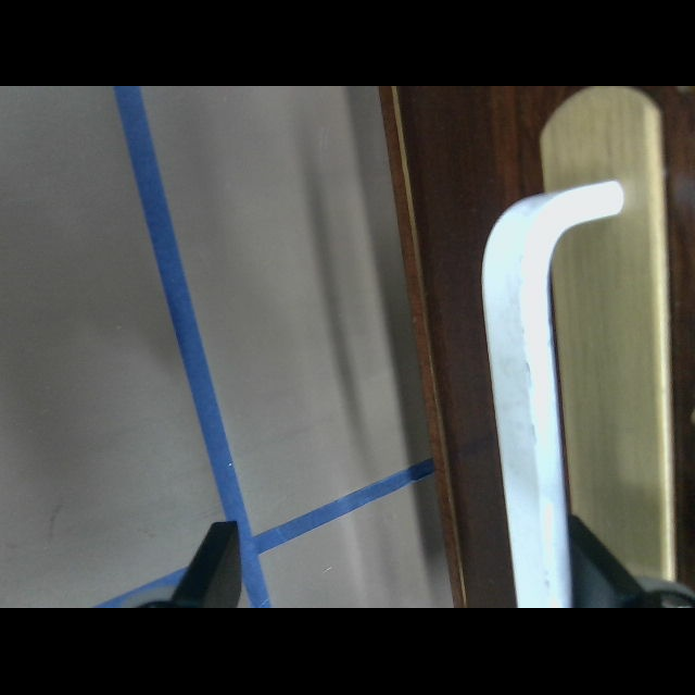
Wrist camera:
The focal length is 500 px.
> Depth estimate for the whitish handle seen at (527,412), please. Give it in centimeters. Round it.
13cm.
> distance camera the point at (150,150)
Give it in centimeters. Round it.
21cm.
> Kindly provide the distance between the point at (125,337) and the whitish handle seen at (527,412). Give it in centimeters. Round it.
16cm.
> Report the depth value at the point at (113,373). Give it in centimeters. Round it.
21cm.
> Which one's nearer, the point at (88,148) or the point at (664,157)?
The point at (664,157).
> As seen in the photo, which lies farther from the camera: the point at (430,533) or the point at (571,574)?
The point at (430,533).
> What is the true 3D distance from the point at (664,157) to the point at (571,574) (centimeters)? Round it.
11cm.
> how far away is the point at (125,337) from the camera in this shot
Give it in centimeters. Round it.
21cm.
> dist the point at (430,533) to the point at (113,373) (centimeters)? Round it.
20cm.
